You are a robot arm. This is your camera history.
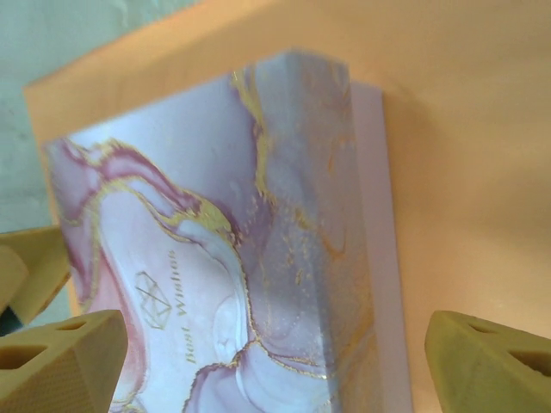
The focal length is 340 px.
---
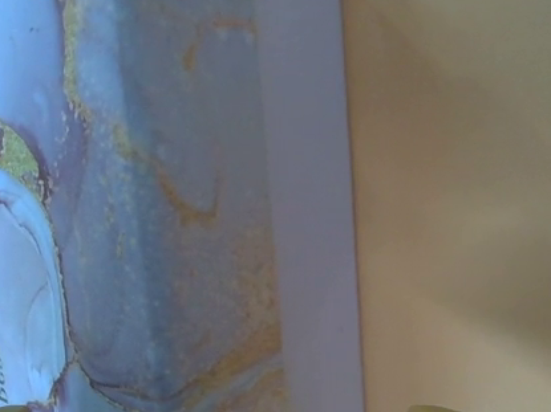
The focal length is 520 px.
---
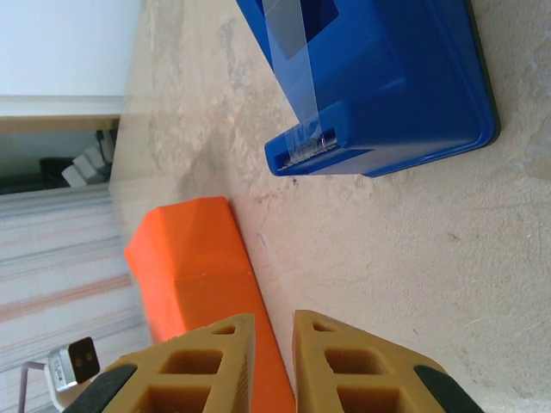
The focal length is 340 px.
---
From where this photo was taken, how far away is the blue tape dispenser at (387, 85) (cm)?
10.3 centimeters.
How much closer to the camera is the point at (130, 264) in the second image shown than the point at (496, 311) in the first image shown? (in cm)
5.2 centimeters.
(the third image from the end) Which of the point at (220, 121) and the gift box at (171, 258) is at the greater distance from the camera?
The gift box at (171, 258).
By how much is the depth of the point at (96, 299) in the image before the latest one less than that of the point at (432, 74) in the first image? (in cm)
4.3 centimeters.
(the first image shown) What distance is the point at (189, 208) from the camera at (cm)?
10.7 centimeters.
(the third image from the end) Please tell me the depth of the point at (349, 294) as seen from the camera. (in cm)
9.4 centimeters.
